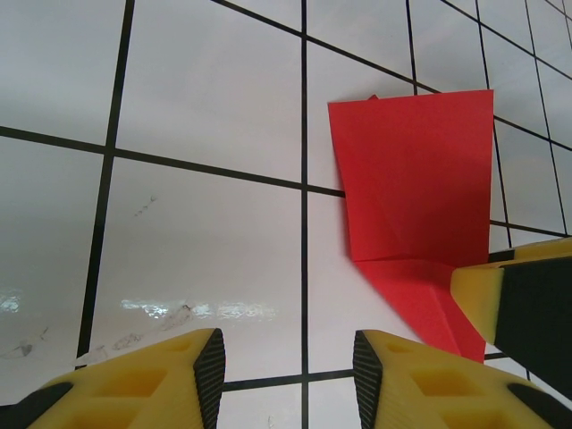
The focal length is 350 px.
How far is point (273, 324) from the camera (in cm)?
17.4
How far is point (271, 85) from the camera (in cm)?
20.2
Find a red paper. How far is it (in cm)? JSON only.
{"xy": [414, 155], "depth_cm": 22.1}
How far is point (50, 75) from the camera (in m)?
0.147
